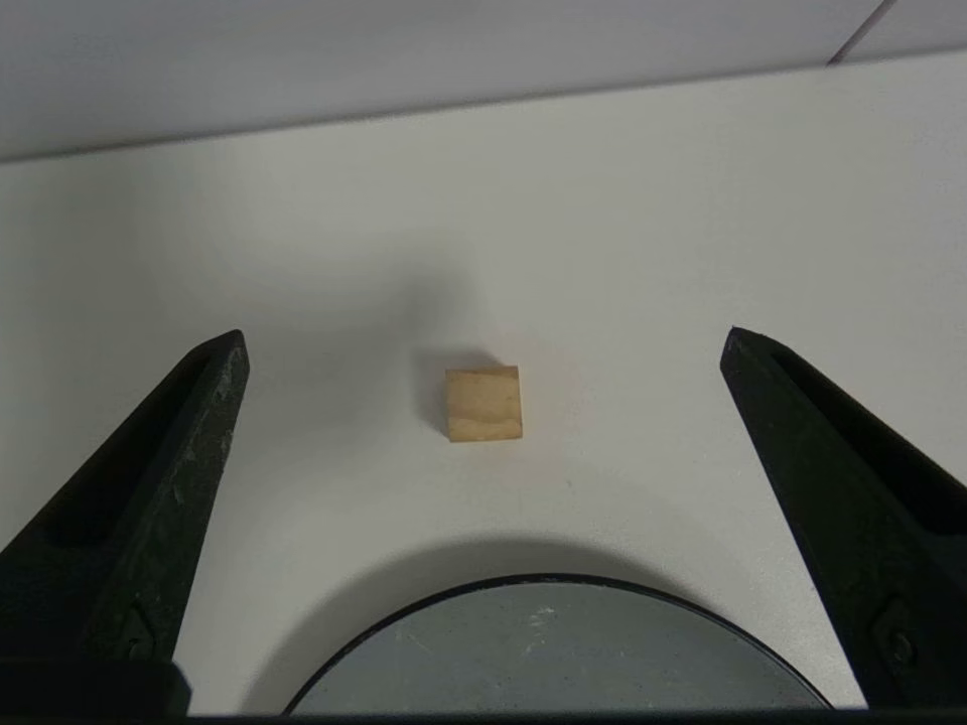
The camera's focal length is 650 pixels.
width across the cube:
1 inch
